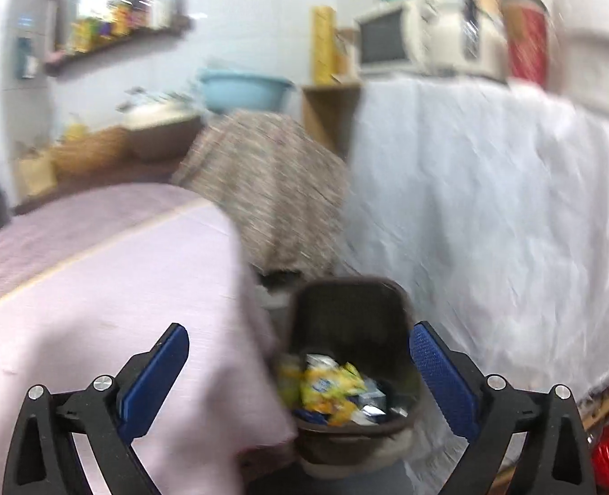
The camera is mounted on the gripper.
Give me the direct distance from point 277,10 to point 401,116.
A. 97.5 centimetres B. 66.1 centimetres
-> A. 97.5 centimetres
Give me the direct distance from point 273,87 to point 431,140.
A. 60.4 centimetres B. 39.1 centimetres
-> A. 60.4 centimetres
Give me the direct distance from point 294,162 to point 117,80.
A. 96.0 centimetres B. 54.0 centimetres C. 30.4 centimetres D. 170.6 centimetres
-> A. 96.0 centimetres
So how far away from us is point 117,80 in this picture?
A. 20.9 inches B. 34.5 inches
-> B. 34.5 inches
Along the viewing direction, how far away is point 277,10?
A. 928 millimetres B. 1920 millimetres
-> A. 928 millimetres
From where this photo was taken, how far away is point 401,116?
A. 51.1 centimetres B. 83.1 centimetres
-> A. 51.1 centimetres
